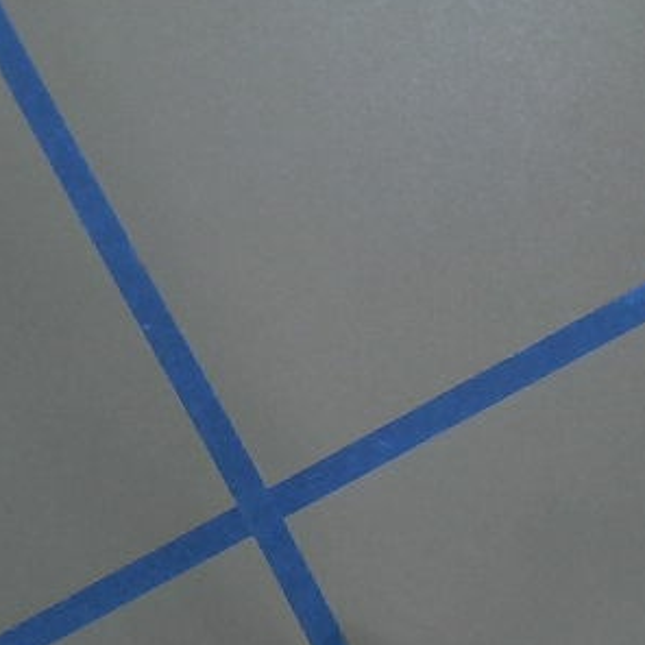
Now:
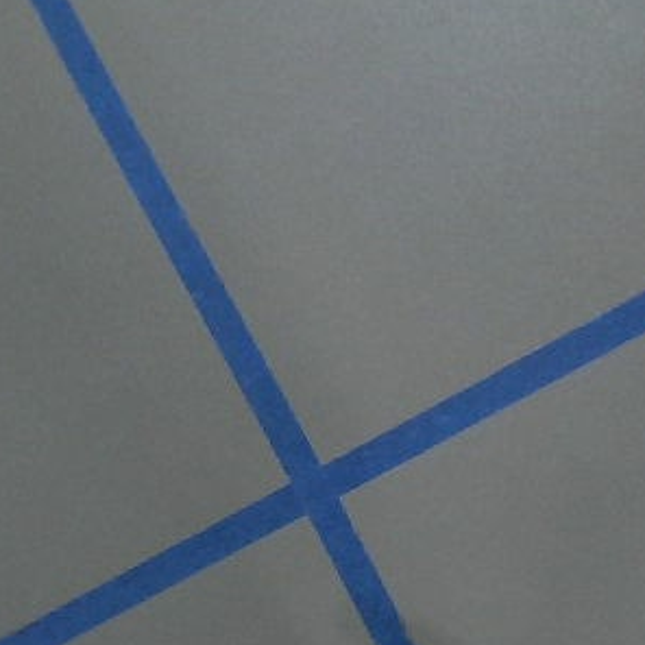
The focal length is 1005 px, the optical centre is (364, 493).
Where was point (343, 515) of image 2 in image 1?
[287, 536]
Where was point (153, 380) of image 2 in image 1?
[105, 407]
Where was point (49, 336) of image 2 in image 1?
[4, 365]
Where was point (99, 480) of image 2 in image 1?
[53, 503]
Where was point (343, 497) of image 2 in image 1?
[287, 519]
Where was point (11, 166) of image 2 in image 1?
out of view
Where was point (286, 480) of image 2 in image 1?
[233, 502]
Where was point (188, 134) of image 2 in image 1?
[138, 172]
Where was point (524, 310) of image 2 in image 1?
[457, 341]
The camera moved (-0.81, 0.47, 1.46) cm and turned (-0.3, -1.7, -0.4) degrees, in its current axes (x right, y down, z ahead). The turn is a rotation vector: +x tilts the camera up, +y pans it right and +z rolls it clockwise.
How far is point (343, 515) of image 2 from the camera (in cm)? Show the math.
Match in image 1: (287, 536)
Lens distortion: small
With the camera's turn undone = (287, 536) rotated by (0.3, 1.7, 0.4) degrees = (317, 530)
Parallax in x = 317 − 343 = -26 px
Pixels from centre = 317 − 364 = -47 px
Depth = (focal length × move right − pixels from centre × move ahead) / parallax = (1005 × (-0.81) − (-47) × 1.46) / (-26) = (-814.05 − (-68.62)) / (-26) = -745.43 / (-26) = 28.7 cm
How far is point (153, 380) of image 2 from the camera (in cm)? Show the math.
Match in image 1: (105, 407)
Lens distortion: small
With the camera's turn undone = (105, 407) rotated by (0.3, 1.7, 0.4) degrees = (137, 401)
Parallax in y = 401 − 380 = 21 px
Pixels from centre = 401 − 493 = -92 px
Depth = (focal length × move down − pixels from centre × move ahead) / parallax = (1005 × 0.47 − (-92) × 1.46) / 21 = (472.35 − (-134.32)) / 21 = 606.67 / 21 = 28.9 cm
